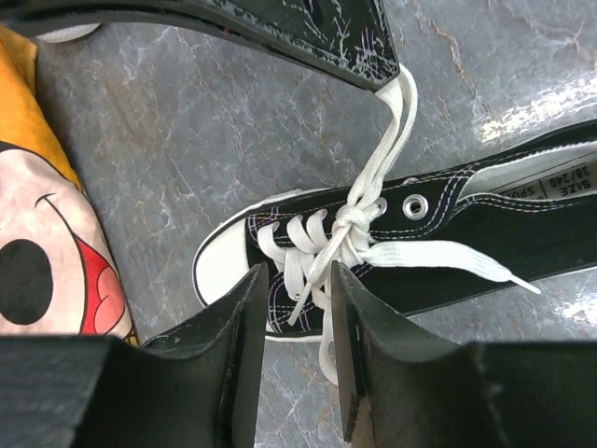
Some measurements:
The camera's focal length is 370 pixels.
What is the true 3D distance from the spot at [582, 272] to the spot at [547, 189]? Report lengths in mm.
47 mm

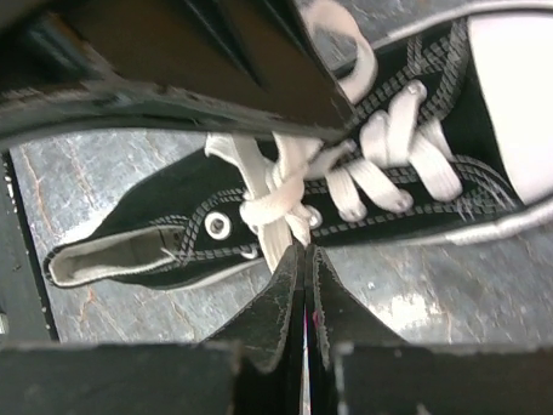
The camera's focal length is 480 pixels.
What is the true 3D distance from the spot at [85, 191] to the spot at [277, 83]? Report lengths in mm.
220 mm

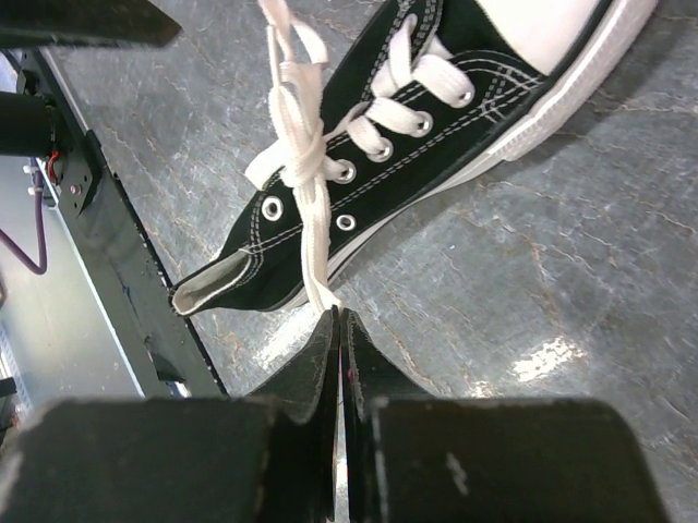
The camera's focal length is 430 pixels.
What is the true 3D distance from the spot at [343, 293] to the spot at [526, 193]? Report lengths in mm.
116 mm

